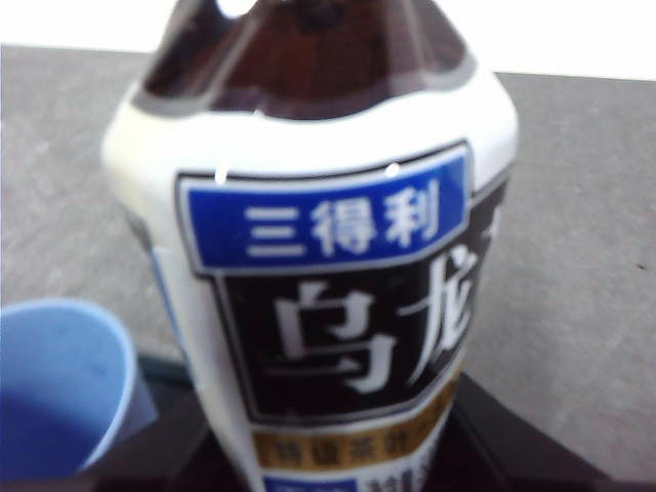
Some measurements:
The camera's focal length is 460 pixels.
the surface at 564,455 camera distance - 2.8 in.
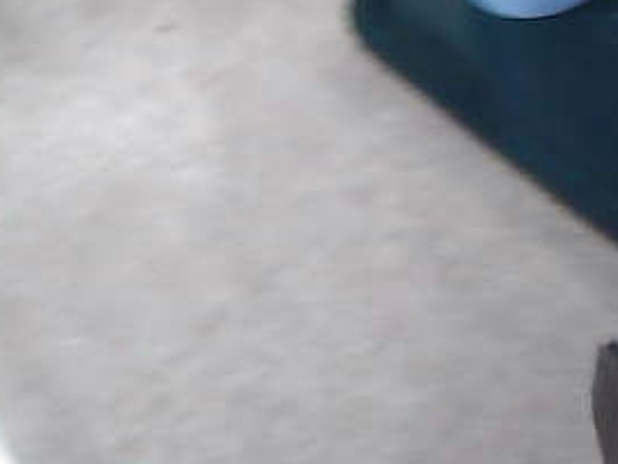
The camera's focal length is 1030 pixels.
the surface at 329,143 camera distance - 14.8 in.
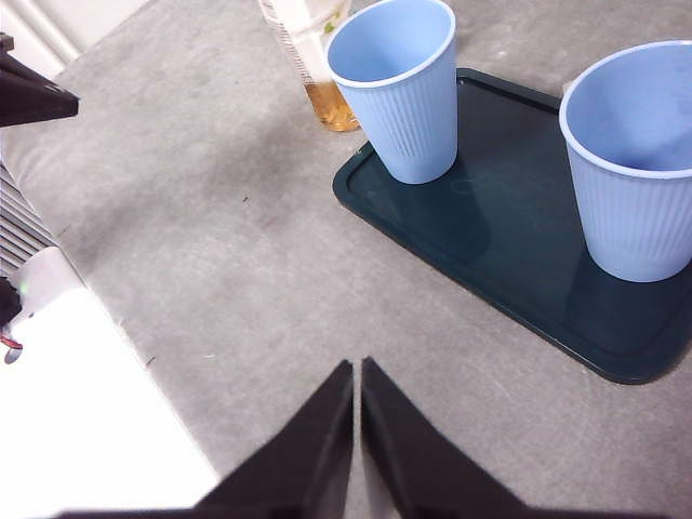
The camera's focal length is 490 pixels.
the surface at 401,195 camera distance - 14.6 in.
